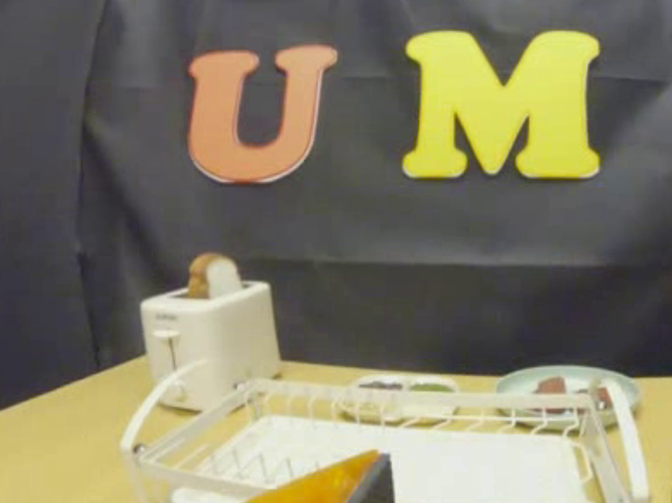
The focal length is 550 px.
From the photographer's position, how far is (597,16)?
2.828 ft

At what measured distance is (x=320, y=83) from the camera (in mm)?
1023

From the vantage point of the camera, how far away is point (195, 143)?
1.091 meters

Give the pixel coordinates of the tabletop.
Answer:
(9, 486)

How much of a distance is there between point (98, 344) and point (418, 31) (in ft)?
3.262

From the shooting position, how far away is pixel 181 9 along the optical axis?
3.629 ft

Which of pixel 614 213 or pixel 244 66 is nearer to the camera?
pixel 614 213

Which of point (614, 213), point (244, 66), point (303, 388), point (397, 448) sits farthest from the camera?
point (244, 66)

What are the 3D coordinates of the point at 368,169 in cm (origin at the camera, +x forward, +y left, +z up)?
(99.7, -5.5, 16.9)

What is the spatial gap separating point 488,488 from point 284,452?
8.86 inches

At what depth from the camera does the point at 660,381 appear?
0.735 m

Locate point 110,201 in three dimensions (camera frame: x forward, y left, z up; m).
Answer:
(1.127, 0.503, 0.115)

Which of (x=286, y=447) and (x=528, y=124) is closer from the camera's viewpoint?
(x=286, y=447)

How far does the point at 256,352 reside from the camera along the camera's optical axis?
31.94 inches

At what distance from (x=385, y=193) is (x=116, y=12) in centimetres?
82.8

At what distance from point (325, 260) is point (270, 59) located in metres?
0.469

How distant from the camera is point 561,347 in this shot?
89.4 centimetres

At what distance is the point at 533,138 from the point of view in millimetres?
904
